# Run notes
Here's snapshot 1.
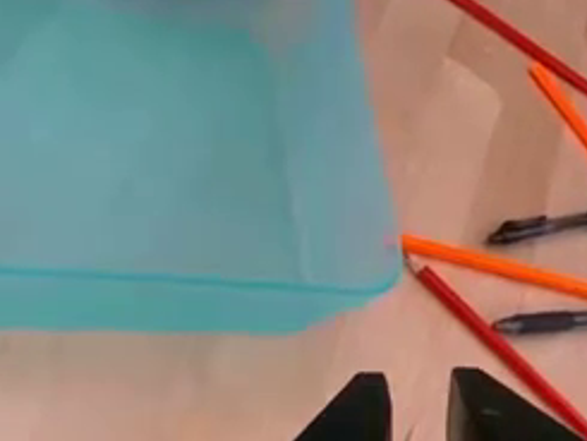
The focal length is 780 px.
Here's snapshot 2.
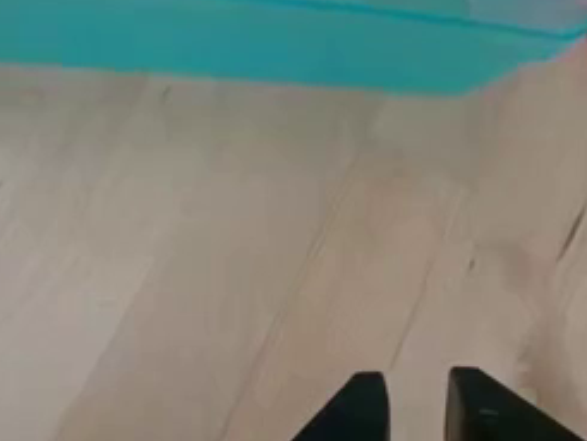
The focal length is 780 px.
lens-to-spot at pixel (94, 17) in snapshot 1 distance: 15.2 in
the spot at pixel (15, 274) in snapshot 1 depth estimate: 9.5 in
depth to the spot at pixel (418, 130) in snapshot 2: 12.5 in
